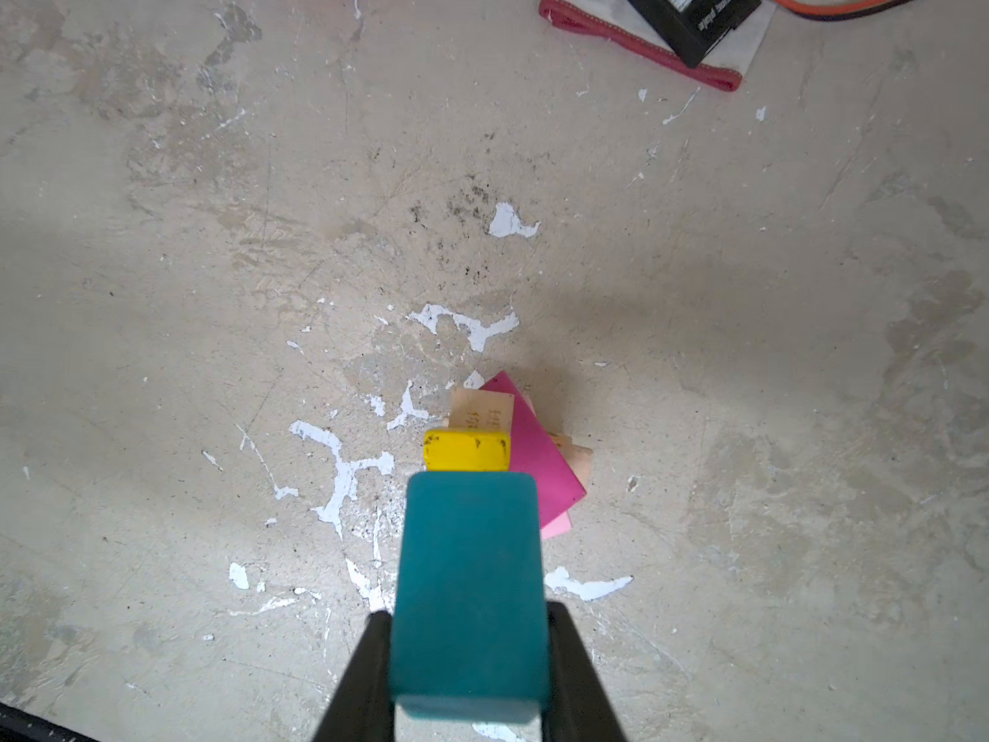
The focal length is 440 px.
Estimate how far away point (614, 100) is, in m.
0.274
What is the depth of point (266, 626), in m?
0.282
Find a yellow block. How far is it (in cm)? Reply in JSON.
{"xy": [454, 449], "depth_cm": 14.4}
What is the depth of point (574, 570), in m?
0.267
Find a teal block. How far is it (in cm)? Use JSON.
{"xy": [467, 666], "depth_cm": 7.9}
